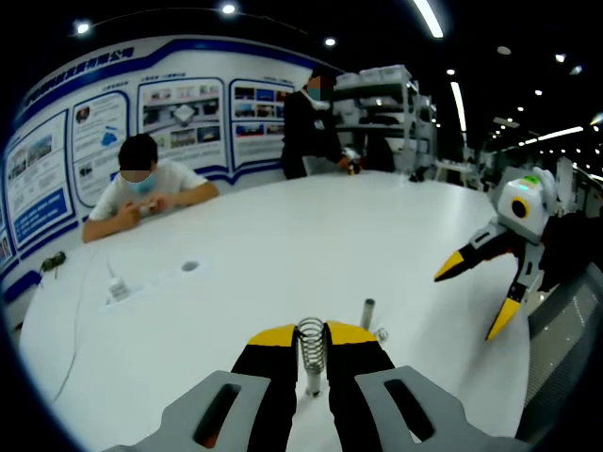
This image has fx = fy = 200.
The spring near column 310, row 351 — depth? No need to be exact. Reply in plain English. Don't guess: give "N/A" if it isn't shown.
It's roughly 11cm from the lens.
